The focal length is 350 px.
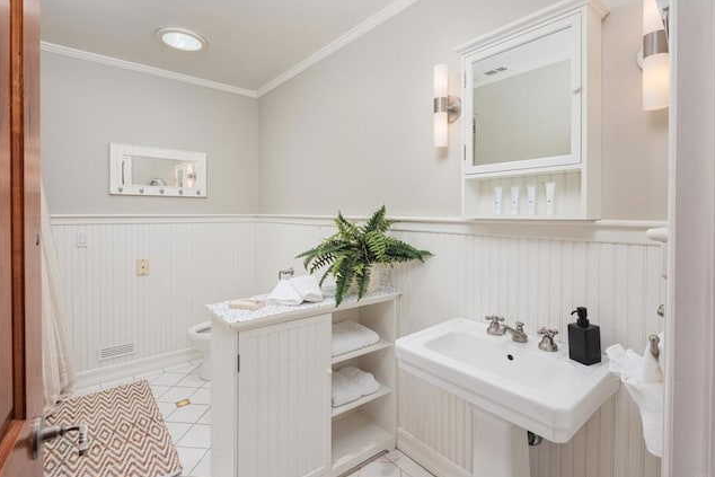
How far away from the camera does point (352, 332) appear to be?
75.2 inches

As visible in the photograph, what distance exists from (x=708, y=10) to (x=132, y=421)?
2.81m

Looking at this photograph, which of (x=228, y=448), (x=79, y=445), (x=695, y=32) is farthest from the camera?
(x=228, y=448)

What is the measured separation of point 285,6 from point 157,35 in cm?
94

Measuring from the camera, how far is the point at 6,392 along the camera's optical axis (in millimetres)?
492

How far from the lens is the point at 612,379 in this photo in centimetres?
115

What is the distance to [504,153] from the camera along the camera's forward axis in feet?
4.71

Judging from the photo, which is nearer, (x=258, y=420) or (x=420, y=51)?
(x=258, y=420)

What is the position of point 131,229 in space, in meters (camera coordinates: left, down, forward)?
(1.77, -0.07, 2.77)

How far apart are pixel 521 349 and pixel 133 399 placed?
2486 mm

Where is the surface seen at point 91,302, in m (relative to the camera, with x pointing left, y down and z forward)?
(1.96, 0.47, 2.61)

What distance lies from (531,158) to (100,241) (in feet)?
9.54

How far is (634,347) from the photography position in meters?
1.19

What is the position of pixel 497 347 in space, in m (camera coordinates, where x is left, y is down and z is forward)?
(-0.56, 0.44, 1.42)

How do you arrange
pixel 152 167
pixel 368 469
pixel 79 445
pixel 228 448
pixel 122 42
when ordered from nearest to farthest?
pixel 79 445 < pixel 228 448 < pixel 368 469 < pixel 122 42 < pixel 152 167

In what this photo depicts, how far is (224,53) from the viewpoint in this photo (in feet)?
8.47

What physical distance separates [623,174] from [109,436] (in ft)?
9.11

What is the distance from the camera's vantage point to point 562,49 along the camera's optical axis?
126 centimetres

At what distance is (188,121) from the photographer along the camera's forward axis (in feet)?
9.95

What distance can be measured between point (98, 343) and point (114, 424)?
796 millimetres

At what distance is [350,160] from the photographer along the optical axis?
2332 mm

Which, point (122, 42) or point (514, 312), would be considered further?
point (122, 42)

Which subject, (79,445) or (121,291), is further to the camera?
(121,291)
